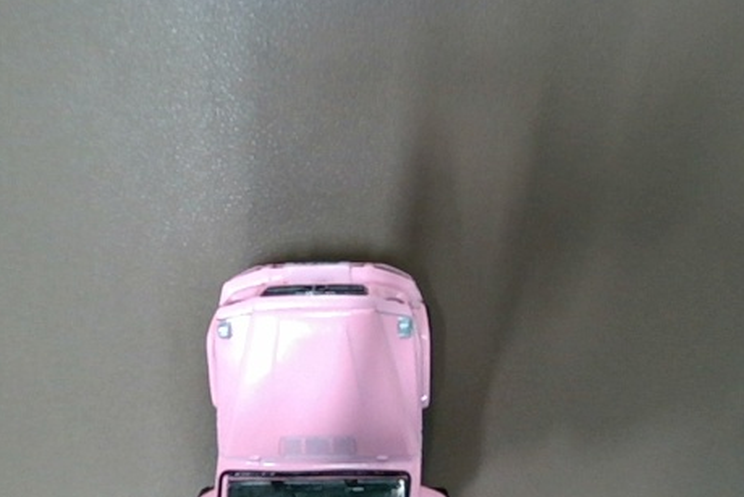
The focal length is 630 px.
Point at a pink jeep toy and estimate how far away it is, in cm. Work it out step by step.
Position in the image: (316, 347)
Edges: (217, 408), (426, 405)
Apparent span = √((426 − 217)² + (408 − 405)²) = 209 px
True span ≈ 4.5 cm
Depth = focal length × true span ÷ apparent span = 630 × 4.5 ÷ 209 = 13.6 cm
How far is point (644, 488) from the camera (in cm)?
18.1
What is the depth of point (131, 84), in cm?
15.0
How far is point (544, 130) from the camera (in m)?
0.15
